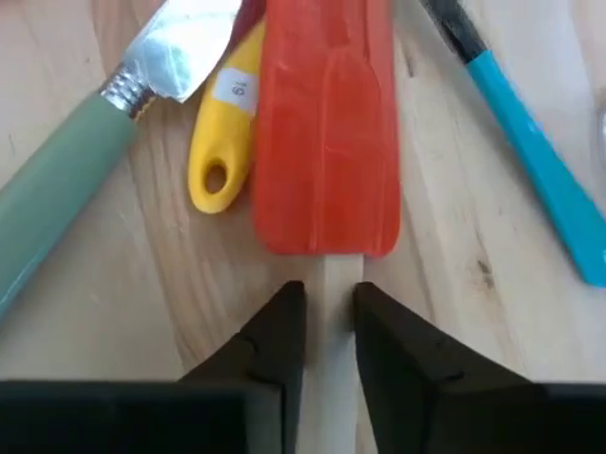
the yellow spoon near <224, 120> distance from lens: 0.102 meters
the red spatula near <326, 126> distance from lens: 0.097 meters
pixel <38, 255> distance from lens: 0.093 meters
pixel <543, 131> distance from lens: 0.142 meters
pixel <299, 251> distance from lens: 0.096 meters
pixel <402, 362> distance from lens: 0.069 meters
